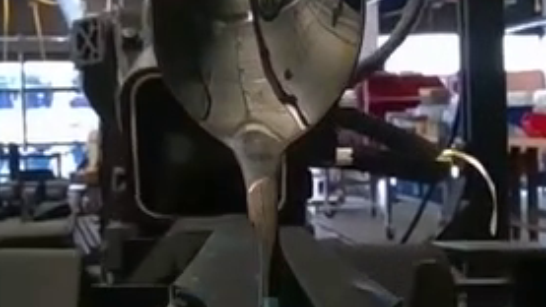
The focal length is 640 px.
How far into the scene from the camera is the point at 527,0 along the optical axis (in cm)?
523.9

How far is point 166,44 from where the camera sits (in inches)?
4.89

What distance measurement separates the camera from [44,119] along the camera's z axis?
4510mm

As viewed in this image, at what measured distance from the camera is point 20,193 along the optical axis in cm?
123.7

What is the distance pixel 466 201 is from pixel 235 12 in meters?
0.535

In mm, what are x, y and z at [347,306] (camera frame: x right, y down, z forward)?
(9, 18, 77)

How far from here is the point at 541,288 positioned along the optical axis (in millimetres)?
170

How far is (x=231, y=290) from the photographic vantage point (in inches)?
3.16

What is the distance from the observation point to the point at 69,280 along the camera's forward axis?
0.148m

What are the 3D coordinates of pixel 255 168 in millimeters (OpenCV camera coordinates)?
(-4, 3, 121)

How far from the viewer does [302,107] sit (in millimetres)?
125

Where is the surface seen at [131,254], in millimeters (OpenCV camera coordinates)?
(-40, 28, 175)

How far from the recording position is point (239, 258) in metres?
0.091
